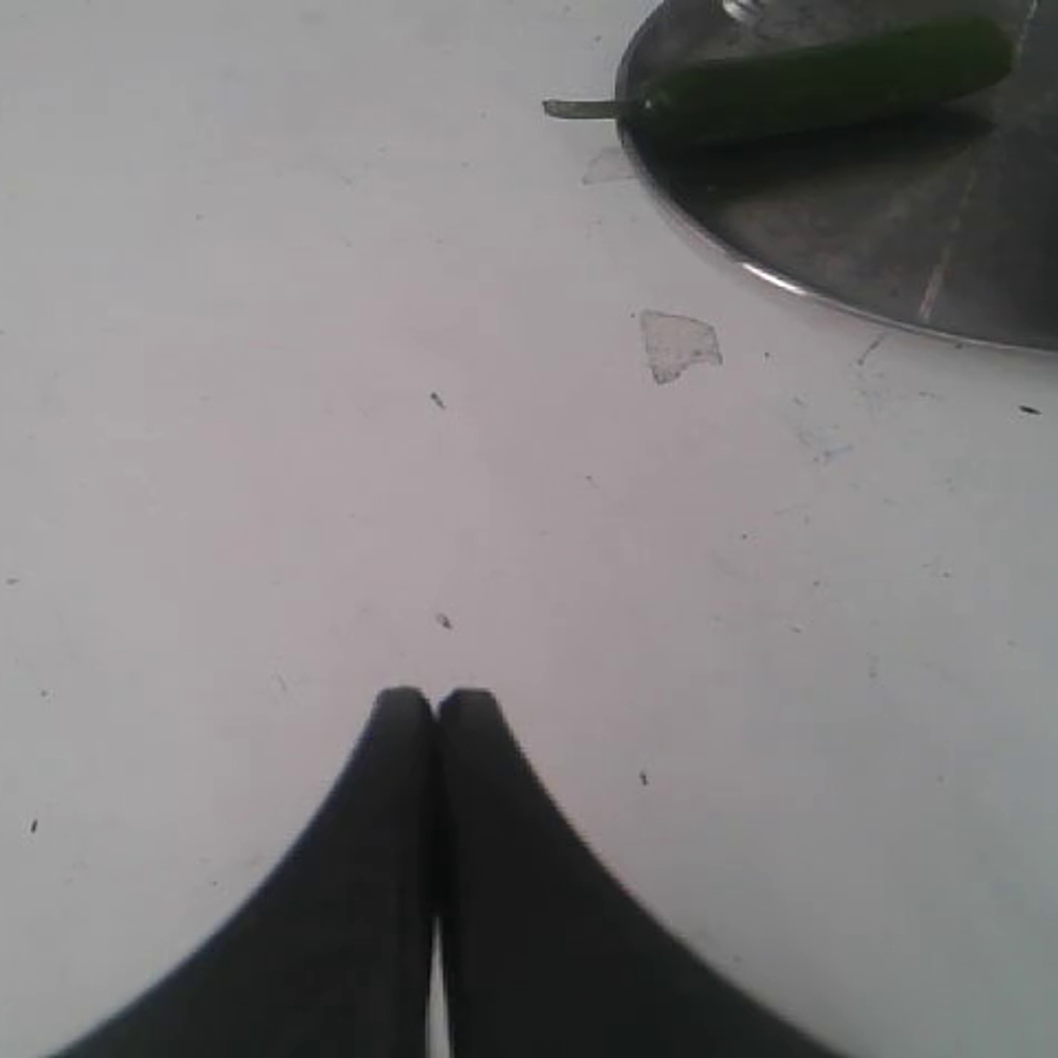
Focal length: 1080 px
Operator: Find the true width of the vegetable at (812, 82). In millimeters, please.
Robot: Close to 28 mm.
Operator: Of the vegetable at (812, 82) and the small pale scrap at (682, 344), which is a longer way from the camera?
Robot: The vegetable is farther.
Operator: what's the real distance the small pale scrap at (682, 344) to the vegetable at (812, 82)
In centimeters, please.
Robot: Around 11.3 cm.
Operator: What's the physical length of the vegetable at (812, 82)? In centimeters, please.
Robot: Approximately 12.7 cm.
